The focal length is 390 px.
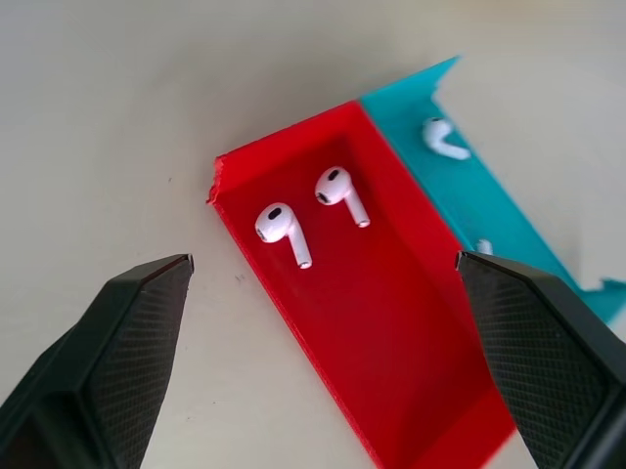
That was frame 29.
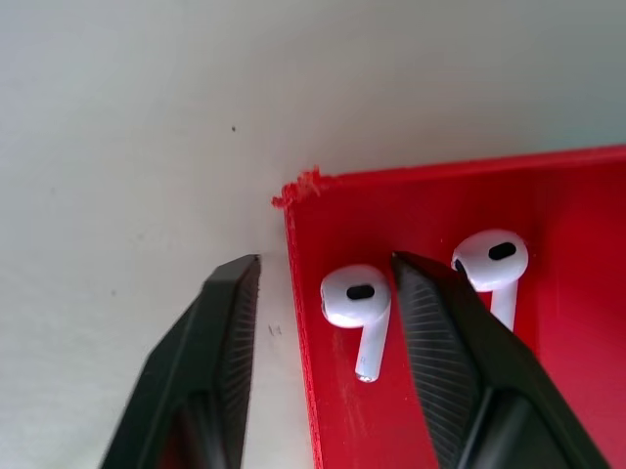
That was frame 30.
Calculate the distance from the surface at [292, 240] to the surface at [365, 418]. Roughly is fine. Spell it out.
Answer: Fifty-six millimetres
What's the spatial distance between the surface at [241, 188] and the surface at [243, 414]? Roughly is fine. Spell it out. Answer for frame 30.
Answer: Fifty-five millimetres
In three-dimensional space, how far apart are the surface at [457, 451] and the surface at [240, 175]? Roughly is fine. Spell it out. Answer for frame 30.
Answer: Seventy-seven millimetres
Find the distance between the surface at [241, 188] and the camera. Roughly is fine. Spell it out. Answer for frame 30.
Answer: One hundred two millimetres
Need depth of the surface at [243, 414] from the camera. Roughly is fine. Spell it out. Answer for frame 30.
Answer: Seventy-five millimetres
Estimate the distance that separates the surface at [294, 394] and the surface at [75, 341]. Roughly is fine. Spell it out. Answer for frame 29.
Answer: One hundred twenty-three millimetres
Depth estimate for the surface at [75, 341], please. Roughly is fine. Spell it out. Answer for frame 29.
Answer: Sixty-one millimetres
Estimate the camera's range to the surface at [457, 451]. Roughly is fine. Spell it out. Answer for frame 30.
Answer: Sixty-five millimetres
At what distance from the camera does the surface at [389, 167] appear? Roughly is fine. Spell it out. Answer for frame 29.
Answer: One hundred eighty-three millimetres
